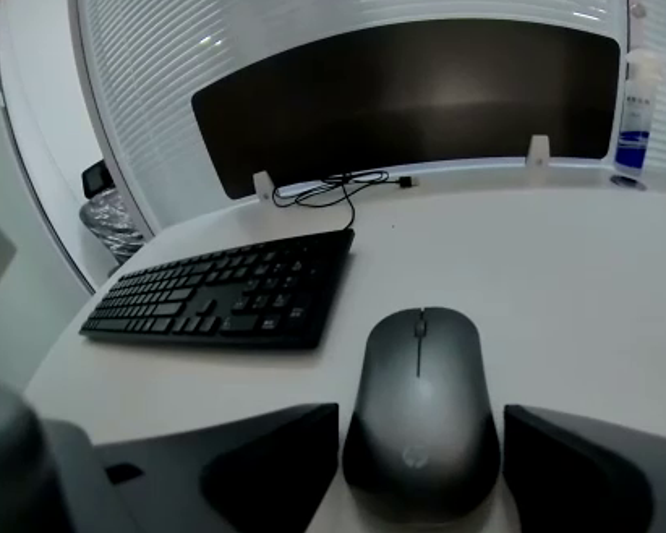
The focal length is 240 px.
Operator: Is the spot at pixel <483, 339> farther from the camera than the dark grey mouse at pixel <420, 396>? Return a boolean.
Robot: True
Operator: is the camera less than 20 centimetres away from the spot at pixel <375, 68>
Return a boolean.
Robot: False
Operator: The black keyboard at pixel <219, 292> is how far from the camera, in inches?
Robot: The black keyboard at pixel <219, 292> is at a depth of 9.0 inches.
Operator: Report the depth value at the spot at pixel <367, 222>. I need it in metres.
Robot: In camera coordinates, the spot at pixel <367, 222> has a depth of 0.301 metres.
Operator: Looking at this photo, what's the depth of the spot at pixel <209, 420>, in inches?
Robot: The estimated depth of the spot at pixel <209, 420> from the camera is 5.7 inches.
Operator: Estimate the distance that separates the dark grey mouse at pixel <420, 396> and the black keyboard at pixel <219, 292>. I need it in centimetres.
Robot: The distance of the dark grey mouse at pixel <420, 396> from the black keyboard at pixel <219, 292> is about 20.3 centimetres.
